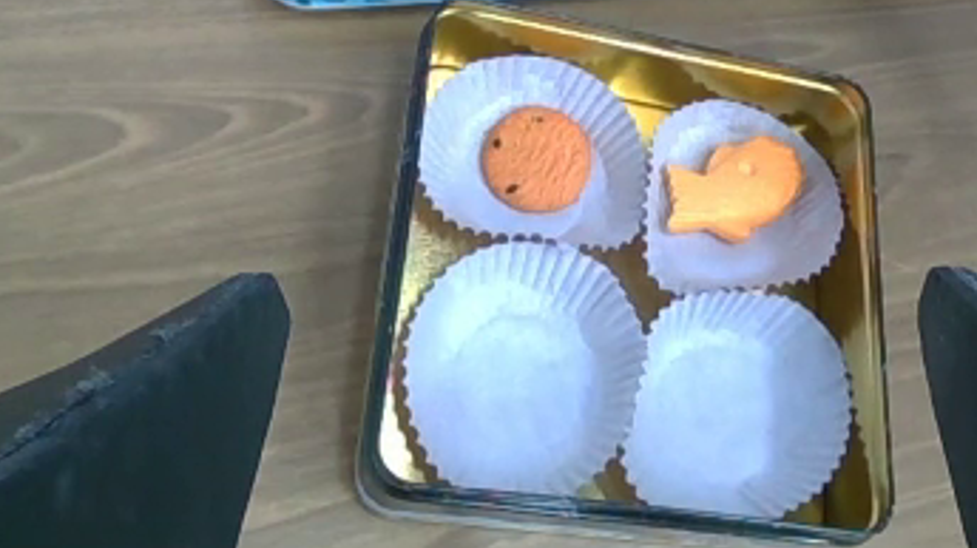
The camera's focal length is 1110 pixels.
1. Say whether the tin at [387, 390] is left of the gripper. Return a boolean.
True
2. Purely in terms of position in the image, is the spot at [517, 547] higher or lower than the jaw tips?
Lower
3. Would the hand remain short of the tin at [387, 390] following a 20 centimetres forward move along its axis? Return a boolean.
False
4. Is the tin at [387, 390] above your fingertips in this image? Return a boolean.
False
